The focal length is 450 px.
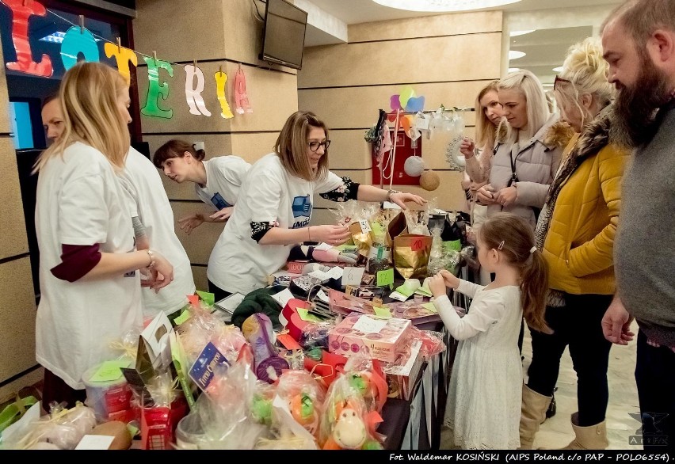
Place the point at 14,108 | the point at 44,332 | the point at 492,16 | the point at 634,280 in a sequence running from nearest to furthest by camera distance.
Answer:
1. the point at 634,280
2. the point at 44,332
3. the point at 14,108
4. the point at 492,16

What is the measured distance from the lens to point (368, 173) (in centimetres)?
526

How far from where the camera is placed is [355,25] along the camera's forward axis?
4.96 m

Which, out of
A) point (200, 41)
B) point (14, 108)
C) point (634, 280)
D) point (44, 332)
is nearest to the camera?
point (634, 280)

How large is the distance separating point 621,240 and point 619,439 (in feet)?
3.44

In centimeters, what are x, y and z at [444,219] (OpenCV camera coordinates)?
(63, -7, 265)

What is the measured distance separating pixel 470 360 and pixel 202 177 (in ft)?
5.86

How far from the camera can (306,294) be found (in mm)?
1889

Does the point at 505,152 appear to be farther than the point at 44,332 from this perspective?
Yes

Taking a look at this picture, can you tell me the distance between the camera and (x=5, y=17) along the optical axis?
1790 mm

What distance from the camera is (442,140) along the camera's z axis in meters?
4.86

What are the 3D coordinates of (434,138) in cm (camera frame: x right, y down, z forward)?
(105, -101, 485)

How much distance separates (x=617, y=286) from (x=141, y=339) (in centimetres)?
121

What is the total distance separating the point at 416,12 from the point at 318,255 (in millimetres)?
3349

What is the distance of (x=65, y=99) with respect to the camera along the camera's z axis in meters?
1.30

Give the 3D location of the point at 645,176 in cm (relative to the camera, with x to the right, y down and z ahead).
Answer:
(71, -13, 104)

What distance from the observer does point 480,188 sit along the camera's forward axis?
2445 millimetres

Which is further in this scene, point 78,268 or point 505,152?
point 505,152

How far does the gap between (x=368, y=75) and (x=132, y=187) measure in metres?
3.93

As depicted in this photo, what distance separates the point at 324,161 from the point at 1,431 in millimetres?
1791

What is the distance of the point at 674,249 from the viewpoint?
1.01 m

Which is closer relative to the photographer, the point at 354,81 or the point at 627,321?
the point at 627,321

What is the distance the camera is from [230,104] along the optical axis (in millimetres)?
3000
